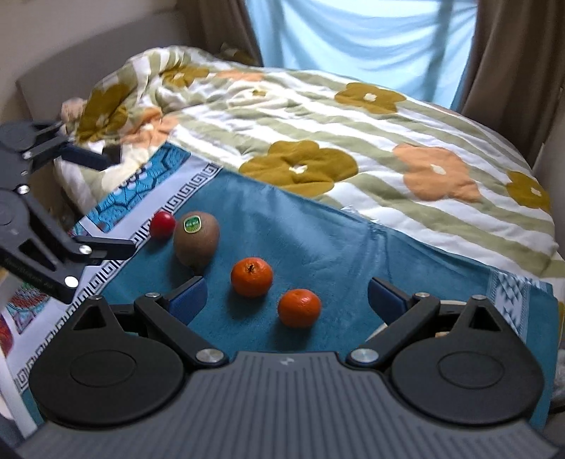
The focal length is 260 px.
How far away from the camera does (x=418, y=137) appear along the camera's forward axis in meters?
0.78

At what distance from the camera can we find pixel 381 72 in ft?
4.05

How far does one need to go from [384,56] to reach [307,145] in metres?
0.92

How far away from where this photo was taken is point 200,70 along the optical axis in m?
1.11

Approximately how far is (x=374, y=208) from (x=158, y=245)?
0.47 meters

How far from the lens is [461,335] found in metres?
0.06

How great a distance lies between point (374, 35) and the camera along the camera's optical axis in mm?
1106

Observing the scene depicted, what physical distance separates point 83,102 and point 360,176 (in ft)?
3.89

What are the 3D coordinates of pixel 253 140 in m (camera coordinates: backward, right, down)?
(-0.784, -0.100, -0.235)

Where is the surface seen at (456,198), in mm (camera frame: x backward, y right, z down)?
(-606, 461, -48)

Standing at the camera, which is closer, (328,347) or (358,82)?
(328,347)

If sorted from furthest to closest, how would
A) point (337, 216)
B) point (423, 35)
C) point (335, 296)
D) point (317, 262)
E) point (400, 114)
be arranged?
1. point (423, 35)
2. point (400, 114)
3. point (337, 216)
4. point (317, 262)
5. point (335, 296)

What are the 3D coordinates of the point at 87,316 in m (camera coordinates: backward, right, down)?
(-0.064, -0.066, 0.033)

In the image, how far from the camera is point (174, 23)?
1.19 metres

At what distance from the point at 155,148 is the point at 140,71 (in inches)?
14.93

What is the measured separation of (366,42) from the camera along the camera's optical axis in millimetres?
1156

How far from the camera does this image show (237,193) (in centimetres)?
34.1

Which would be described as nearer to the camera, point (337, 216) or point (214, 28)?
point (337, 216)

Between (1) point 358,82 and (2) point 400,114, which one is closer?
(2) point 400,114

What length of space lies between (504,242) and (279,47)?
1.54m

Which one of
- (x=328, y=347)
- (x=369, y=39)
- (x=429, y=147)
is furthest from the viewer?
(x=369, y=39)

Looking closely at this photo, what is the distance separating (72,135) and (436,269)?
124.6 cm

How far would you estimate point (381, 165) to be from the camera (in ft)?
2.23
